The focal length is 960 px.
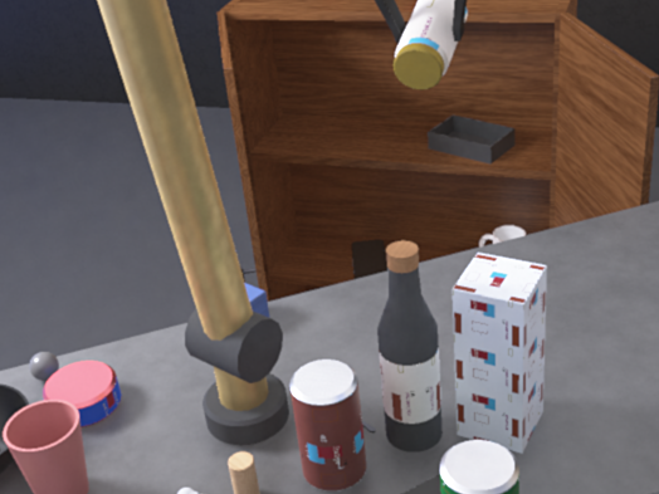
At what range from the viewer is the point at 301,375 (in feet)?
3.058

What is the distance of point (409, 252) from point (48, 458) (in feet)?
1.318

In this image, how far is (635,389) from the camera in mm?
1052

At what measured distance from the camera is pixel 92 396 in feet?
3.515

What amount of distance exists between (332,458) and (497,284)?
232 mm

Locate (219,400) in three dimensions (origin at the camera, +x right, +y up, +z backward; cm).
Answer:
(-12.0, -16.8, -104.6)

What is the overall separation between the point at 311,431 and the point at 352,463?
60 millimetres

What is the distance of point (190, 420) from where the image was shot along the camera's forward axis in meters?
1.075

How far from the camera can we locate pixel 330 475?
94.7cm

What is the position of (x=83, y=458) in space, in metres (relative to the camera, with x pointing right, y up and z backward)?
(-0.250, -0.215, -0.972)

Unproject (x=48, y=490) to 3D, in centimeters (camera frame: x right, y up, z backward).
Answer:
(-28.1, -24.4, -95.3)

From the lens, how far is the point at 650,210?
1.363 meters

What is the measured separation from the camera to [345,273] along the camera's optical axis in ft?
7.107

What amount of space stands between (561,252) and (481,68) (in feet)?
2.543

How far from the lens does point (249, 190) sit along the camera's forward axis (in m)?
1.718

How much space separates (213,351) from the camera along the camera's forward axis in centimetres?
98.3
